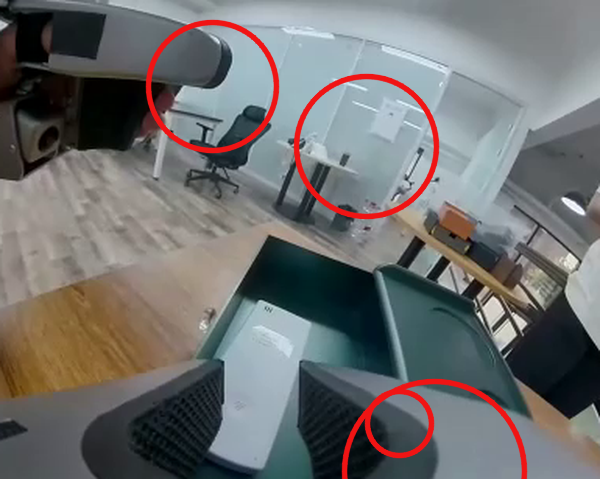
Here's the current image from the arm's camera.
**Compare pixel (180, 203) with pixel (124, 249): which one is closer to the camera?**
Pixel (124, 249)

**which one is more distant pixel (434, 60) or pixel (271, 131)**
Pixel (271, 131)

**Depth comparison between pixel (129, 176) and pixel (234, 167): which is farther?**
Pixel (234, 167)

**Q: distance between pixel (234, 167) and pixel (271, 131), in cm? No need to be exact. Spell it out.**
One hundred twenty centimetres

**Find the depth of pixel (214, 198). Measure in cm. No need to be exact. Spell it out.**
Two hundred fifty-nine centimetres

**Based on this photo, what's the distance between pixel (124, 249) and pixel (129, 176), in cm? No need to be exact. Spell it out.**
One hundred thirty-eight centimetres

